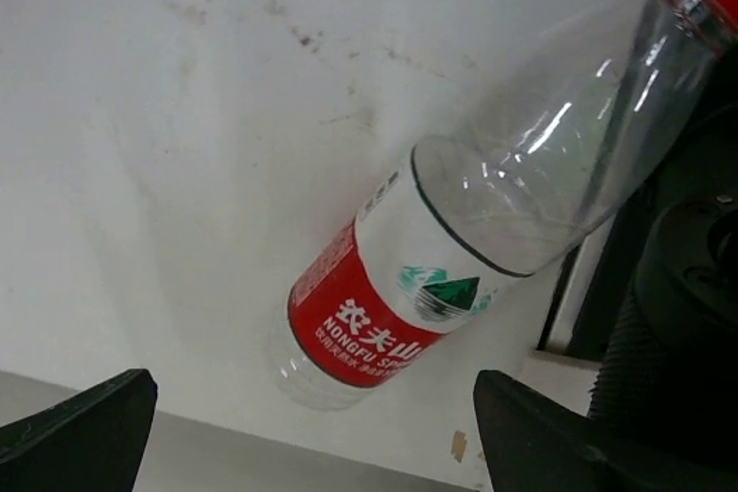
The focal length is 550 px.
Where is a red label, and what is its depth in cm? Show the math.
Location: (344, 324)
Opposite edges: (312, 265), (396, 372)
Size in pixels = sqrt((396 - 312)^2 + (372 - 265)^2) = 136 px
Physical size ≈ 5.7 cm
Depth = focal length * physical size / size in pixels = 550 * 5.7 / 136 = 23.1 cm
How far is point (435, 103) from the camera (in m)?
0.210
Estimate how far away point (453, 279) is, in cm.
18.4
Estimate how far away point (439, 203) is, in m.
0.174
